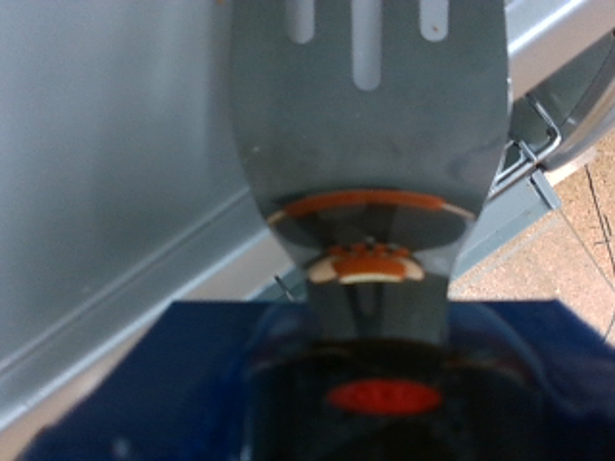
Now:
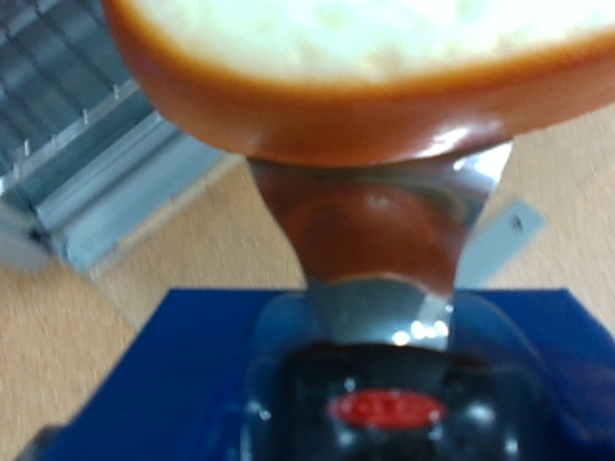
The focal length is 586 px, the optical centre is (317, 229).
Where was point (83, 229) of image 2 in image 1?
out of view
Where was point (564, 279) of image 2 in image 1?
out of view
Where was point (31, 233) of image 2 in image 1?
out of view
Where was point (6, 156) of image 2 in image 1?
out of view
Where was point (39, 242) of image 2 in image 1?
out of view
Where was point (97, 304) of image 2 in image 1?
out of view
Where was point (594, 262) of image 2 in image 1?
out of view
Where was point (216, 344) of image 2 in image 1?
moved
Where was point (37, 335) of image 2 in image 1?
out of view
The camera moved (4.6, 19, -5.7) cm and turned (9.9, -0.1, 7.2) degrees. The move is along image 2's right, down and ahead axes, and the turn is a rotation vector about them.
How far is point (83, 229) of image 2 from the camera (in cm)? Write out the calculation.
Match in image 1: out of view, so can't triangulate
Estimated depth ≈ 31.8 cm
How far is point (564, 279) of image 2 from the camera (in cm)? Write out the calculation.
Match in image 1: out of view, so can't triangulate
Estimated depth ≈ 37.4 cm
